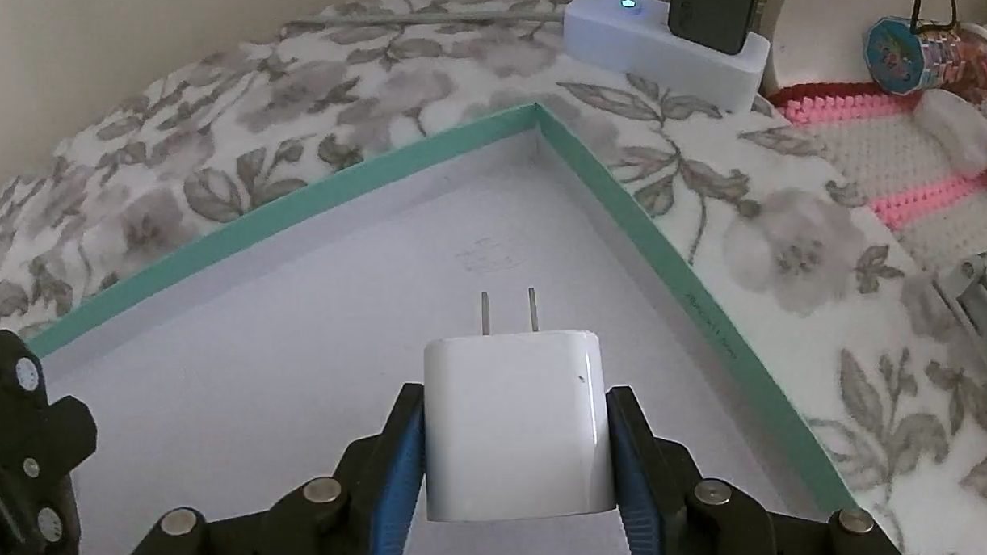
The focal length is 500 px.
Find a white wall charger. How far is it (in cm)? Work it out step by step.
Position in the image: (515, 424)
Endpoints: (424, 412), (604, 397)
Apparent size = √((604 − 424)² + (412 − 397)²) = 181 px
Actual size ≈ 3.8 cm
Depth = focal length × actual size / apparent size = 500 × 3.8 / 181 = 10.5 cm
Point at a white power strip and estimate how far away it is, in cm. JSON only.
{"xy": [664, 41], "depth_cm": 23.1}
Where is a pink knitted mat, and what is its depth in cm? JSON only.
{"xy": [906, 149], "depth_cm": 23.4}
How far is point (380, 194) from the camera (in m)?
0.19
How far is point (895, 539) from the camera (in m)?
0.11
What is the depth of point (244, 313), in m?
0.18
